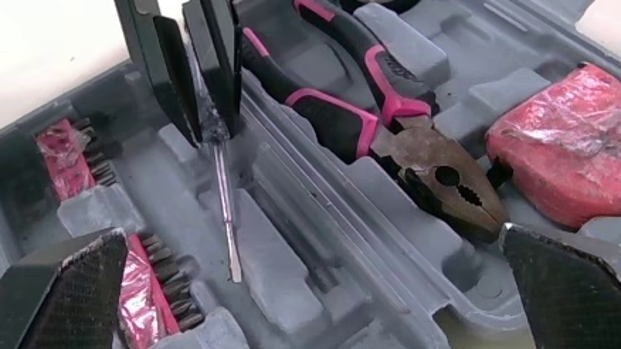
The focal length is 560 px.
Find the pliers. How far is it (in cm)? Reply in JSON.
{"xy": [431, 166], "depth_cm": 20.2}
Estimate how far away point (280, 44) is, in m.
0.268
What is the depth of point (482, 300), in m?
0.179
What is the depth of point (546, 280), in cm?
8.8
